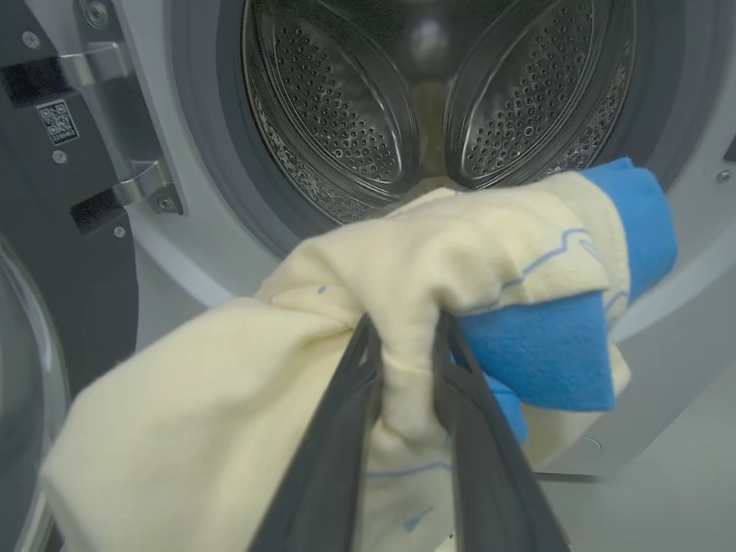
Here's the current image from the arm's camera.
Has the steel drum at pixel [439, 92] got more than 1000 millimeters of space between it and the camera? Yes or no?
no

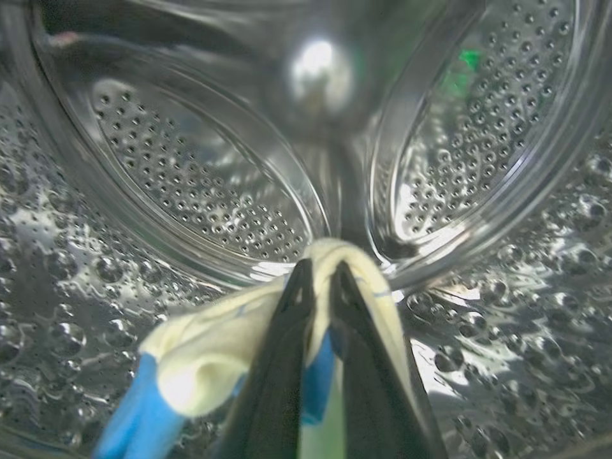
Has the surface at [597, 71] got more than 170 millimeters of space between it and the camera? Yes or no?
yes

